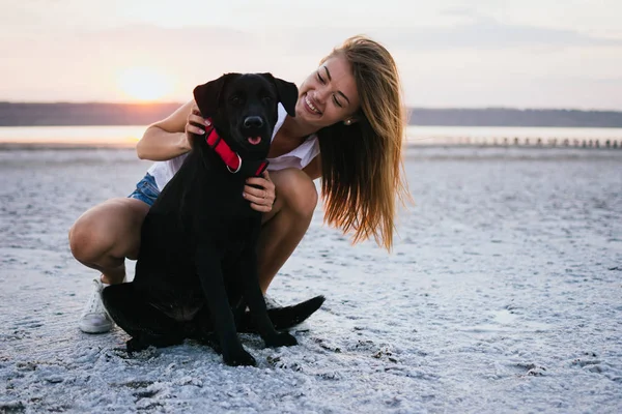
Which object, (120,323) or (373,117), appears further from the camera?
(373,117)

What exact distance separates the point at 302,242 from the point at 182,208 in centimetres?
316

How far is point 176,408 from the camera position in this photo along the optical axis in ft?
6.95

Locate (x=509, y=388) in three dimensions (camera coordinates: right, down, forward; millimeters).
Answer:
(712, 653, 2305)

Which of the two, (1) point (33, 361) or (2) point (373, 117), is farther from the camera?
(2) point (373, 117)

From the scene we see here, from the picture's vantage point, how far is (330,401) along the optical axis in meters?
2.20

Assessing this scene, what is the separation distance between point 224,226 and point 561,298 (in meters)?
2.07

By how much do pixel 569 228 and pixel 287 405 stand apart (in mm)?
4873

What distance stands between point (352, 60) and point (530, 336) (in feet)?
5.03

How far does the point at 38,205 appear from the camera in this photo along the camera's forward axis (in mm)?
7539

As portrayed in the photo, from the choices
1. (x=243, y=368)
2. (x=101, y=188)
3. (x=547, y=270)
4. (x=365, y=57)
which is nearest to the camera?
(x=243, y=368)

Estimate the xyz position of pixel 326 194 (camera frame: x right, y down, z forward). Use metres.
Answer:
(0.08, -0.07, 3.55)

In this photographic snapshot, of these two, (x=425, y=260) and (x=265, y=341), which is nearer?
(x=265, y=341)

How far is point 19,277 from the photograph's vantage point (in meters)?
4.05

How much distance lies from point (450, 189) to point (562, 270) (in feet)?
19.0

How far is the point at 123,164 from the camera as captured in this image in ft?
49.3

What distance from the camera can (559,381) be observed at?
236 centimetres

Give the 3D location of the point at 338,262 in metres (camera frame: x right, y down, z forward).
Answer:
(0.21, 0.42, 4.82)

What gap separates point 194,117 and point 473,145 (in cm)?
2529

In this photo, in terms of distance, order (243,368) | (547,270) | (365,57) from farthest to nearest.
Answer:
1. (547,270)
2. (365,57)
3. (243,368)

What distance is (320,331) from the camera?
301cm

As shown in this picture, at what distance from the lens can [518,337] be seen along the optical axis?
2.90m

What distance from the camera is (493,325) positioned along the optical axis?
311 cm
